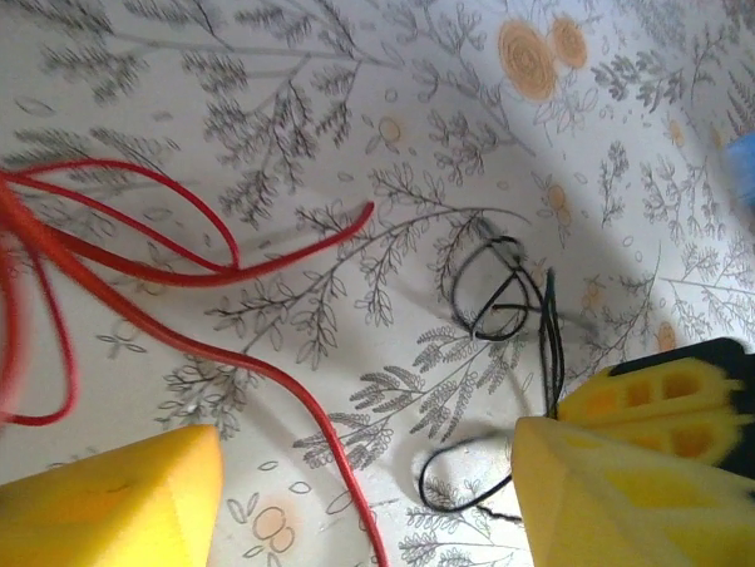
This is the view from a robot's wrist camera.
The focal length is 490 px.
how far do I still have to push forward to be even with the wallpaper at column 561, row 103 7.0 inches
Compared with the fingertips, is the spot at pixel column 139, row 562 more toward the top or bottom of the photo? bottom
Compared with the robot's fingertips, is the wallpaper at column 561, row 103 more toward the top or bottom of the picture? top
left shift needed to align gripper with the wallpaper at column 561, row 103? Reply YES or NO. NO
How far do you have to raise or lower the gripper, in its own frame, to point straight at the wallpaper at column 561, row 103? 1.6 inches up
